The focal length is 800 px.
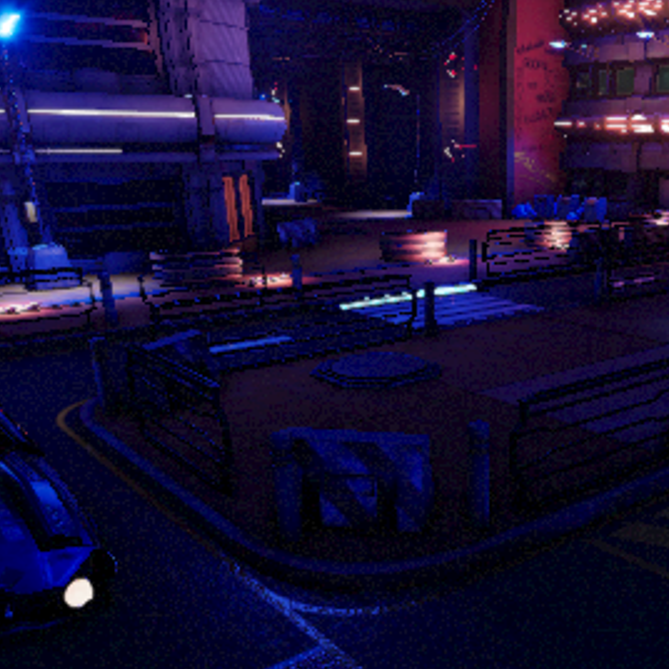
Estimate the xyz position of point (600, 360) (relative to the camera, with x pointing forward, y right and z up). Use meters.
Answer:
(13.73, 4.72, -0.47)

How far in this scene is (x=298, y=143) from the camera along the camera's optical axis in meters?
56.7

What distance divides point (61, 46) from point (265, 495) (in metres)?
19.2

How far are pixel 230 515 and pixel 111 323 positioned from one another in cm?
1042

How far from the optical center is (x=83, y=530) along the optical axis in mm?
6559

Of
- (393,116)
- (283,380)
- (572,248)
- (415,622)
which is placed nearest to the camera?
(415,622)

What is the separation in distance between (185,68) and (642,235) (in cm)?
1509

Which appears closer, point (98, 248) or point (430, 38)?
point (98, 248)

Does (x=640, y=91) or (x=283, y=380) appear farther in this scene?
(x=640, y=91)

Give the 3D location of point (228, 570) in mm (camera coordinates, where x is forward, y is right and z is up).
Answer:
(7645, -986, -2278)

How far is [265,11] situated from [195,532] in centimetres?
3501

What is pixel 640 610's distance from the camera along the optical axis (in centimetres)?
627

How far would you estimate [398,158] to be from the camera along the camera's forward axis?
48.1 metres

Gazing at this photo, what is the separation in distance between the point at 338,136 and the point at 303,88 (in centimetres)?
467

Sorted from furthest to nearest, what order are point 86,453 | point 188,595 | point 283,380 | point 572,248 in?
point 572,248 → point 283,380 → point 86,453 → point 188,595

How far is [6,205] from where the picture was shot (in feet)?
78.8

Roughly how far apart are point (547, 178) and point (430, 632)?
38876mm

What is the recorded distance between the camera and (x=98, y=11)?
25.0 m

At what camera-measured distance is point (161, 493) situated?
9.46 metres

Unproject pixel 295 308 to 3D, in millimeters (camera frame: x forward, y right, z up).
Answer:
(19786, -760, 458)

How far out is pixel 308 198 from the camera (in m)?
56.0

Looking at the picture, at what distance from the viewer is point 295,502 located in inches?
301

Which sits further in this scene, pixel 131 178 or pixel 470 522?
pixel 131 178
